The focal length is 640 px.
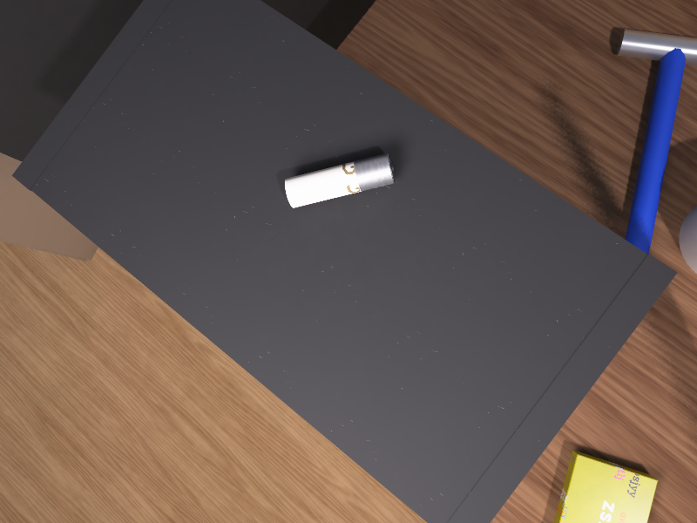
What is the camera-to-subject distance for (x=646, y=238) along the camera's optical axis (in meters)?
0.64

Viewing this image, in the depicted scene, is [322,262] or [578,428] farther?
[578,428]

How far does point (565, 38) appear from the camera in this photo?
0.71 metres

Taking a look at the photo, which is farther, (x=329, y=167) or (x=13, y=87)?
(x=13, y=87)

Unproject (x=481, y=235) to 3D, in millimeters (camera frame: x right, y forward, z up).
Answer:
(61, 291, 12)

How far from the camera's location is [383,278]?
11.68 inches

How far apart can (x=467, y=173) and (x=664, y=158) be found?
1.472ft

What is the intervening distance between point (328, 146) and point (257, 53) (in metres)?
0.06

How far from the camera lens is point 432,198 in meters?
0.30

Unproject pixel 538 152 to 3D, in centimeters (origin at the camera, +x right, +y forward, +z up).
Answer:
(20.9, 69.8, 12.0)

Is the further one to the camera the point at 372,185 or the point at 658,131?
the point at 658,131

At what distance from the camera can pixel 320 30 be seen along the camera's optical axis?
1.02m

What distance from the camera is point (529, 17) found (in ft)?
2.36

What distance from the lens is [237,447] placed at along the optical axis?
165.5 centimetres

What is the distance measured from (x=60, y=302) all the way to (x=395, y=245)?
5.673 feet

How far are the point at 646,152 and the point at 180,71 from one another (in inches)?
20.17

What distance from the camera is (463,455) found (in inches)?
11.00

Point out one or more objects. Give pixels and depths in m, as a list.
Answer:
- battery (340, 180): 0.292 m
- hammer (658, 124): 0.655 m
